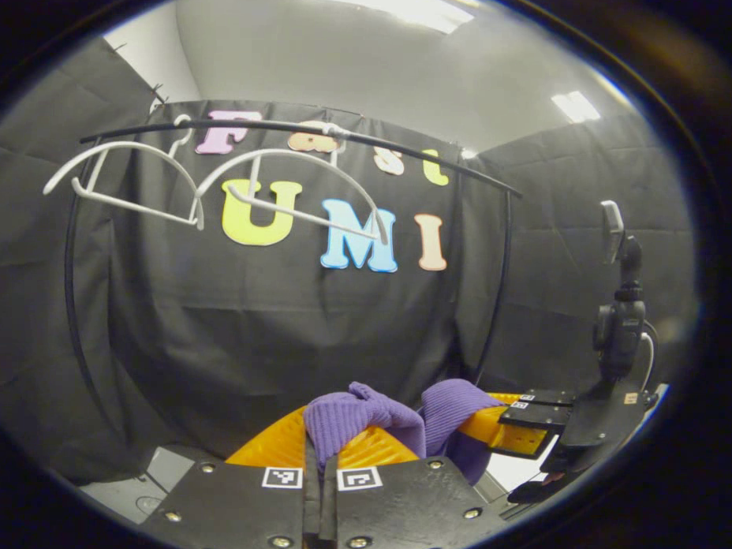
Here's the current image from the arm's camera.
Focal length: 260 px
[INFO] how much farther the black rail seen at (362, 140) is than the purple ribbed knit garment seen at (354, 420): 11.0in.
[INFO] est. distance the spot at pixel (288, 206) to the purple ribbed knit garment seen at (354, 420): 40.1in.
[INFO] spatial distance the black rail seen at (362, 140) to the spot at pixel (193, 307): 33.3in.
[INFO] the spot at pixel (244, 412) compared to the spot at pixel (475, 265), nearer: The spot at pixel (244, 412).
